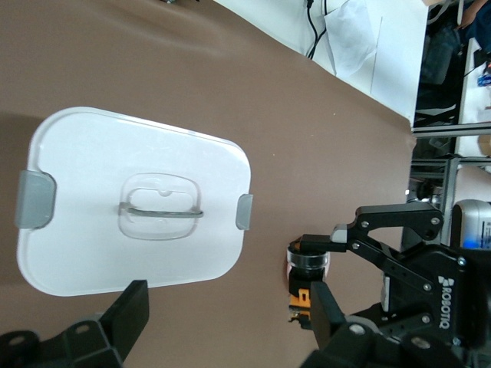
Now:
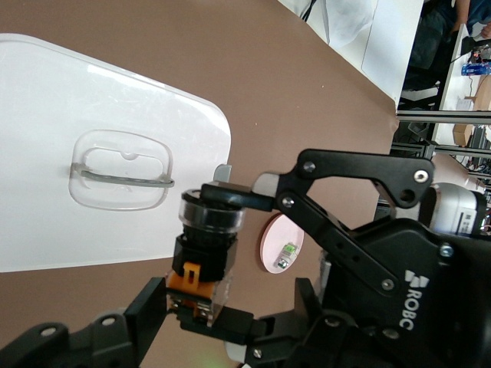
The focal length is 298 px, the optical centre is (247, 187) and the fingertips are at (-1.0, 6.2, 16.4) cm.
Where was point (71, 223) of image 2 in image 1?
[120, 253]
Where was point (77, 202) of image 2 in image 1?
[125, 235]
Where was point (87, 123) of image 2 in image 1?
[131, 169]
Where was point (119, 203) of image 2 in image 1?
[158, 234]
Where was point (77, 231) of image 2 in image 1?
[125, 259]
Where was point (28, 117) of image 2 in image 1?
[87, 169]
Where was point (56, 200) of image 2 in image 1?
[108, 234]
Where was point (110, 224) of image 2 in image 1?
[151, 252]
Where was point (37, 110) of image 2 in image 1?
[94, 162]
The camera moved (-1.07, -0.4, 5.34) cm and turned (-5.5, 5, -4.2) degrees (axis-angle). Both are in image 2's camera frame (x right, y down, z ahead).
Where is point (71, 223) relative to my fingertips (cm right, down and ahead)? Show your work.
Match in image 1: (120, 253)
Lens distortion: small
Without the rotation = (120, 253) rotated by (5.5, -5, 4.2) degrees = (87, 215)
Disparity in x = 87 - 71 = 16 px
Pixels from centre = 87 - 247 = -160 px
Depth = (focal length * move right - pixels from centre * move ahead) / disparity = (298 * (-1.07) - (-160) * 5.34) / 16 = (-318.86 - (-854.4)) / 16 = 535.54 / 16 = 33.5 cm
Right of the camera: about -20.0 cm
Down from the camera: about 4.1 cm
Offset = (right, down, depth) - fingertips = (-20.0, 4.1, 33.5) - (-1.0, 6.2, 16.4) = (-19.0, -2.1, 17.1) cm
Would closing now pinch that exact spot? no
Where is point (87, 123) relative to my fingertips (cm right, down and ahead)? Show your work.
Match in image 1: (131, 169)
Lens distortion: small
Without the rotation = (131, 169) rotated by (5.5, -5, 4.2) degrees = (101, 129)
Disparity in x = 101 - 87 = 14 px
Pixels from centre = 101 - 247 = -146 px
Depth = (focal length * move right - pixels from centre * move ahead) / disparity = (298 * (-1.07) - (-146) * 5.34) / 14 = (-318.86 - (-779.64)) / 14 = 460.78 / 14 = 32.9 cm
Right of the camera = (x - centre x) * depth / focal length = (87 - 247) * 32.9 / 298 = -17.7 cm
Down from the camera = (y - centre y) * depth / focal length = (123 - 187) * 32.9 / 298 = -7.1 cm
Offset = (right, down, depth) - fingertips = (-17.7, -7.1, 32.9) - (-1.0, 6.2, 16.4) = (-16.7, -13.3, 16.5) cm
Would closing now pinch that exact spot? no
